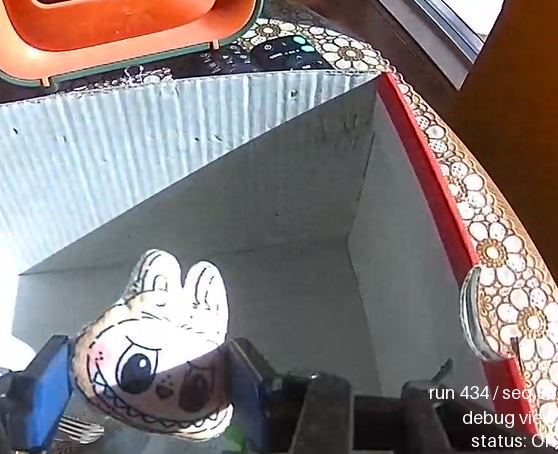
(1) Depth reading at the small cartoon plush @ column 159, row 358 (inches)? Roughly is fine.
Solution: approx. 5 inches
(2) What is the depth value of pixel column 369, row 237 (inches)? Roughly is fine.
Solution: approx. 10 inches
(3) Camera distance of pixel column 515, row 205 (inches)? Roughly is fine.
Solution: approx. 19 inches
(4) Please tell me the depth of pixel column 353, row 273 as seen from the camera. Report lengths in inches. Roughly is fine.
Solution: approx. 11 inches
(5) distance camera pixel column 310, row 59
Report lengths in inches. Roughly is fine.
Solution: approx. 14 inches
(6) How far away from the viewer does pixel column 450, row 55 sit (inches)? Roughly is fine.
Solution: approx. 48 inches
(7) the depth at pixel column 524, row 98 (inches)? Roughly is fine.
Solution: approx. 18 inches
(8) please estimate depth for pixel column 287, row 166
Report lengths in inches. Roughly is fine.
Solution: approx. 9 inches
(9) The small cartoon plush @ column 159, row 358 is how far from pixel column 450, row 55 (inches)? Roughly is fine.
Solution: approx. 50 inches
